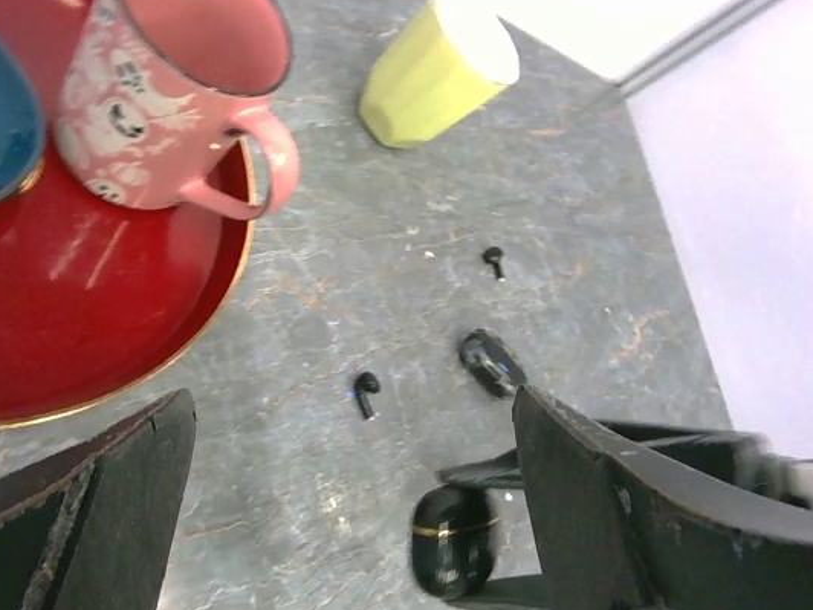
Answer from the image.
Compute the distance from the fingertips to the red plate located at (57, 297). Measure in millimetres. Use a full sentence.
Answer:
The separation between the fingertips and the red plate located at (57, 297) measures 219 mm.
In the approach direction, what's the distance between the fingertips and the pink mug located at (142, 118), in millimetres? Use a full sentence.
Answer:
The gripper's remaining advance to be level with the pink mug located at (142, 118) is 166 mm.
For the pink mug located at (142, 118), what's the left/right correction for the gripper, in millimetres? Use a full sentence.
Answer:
The lateral move that lines the hand up with the pink mug located at (142, 118) is 97 mm to the left.
